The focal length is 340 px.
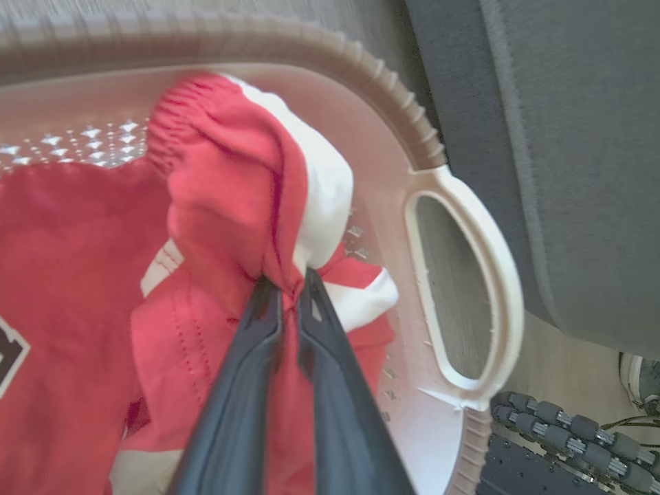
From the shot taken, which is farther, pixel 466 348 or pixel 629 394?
pixel 629 394

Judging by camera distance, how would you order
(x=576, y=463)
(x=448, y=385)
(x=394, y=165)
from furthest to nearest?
(x=576, y=463), (x=448, y=385), (x=394, y=165)

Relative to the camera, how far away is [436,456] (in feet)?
0.581

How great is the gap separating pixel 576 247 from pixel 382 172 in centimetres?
17.1

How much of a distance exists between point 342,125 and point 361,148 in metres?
0.013

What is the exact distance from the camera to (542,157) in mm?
216

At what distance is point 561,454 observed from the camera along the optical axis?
0.359 m

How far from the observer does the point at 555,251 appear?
242mm

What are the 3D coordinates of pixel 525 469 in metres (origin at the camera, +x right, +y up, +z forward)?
(0.207, -0.235, 0.372)

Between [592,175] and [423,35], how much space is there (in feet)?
0.495

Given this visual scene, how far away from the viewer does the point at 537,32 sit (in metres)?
0.183

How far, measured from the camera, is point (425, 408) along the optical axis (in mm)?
183

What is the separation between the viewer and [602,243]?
216mm

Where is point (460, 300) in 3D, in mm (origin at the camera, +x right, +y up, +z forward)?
(146, -60, 397)

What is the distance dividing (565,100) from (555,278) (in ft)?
0.406

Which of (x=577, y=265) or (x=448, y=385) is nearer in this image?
(x=448, y=385)

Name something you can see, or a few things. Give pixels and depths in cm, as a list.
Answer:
- basket [485, 226]: 12.6 cm

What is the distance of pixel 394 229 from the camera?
15.1 centimetres
